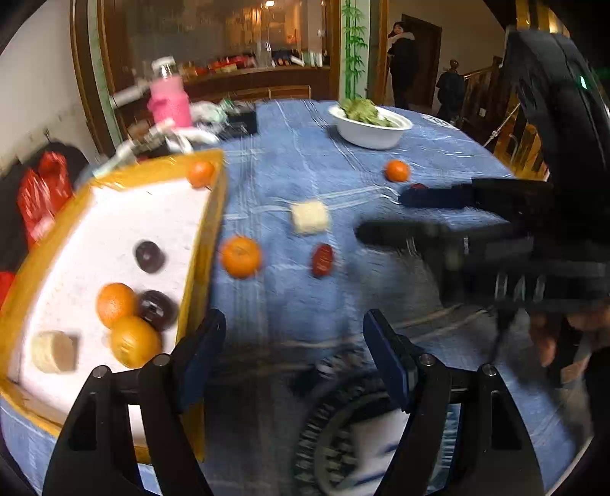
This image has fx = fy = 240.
The real width of the loose tangerine seen at (241,256) is roughly 0.034 m.
Of the two, the pale banana chunk seen at (310,217) and the dark round plum seen at (156,309), the one nearest the camera is the dark round plum.
Depth comparison of the blue checked cloth seen at (343,152) and the red date seen at (322,259): the farther is the blue checked cloth.
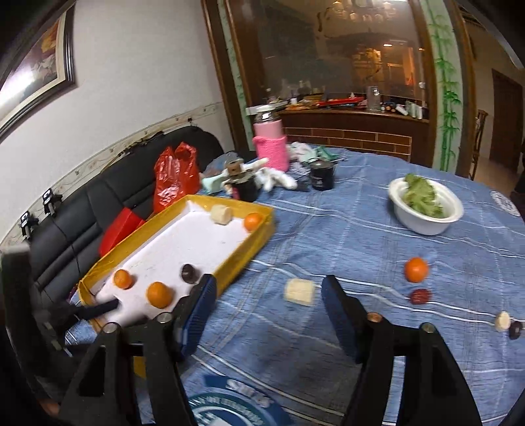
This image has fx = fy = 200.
The real width of the pale block seen at (300,293) is roughly 0.036 m.
Of the two, the desk seen at (344,236) and the dark red fruit seen at (419,295), the one nearest the camera is the dark red fruit.
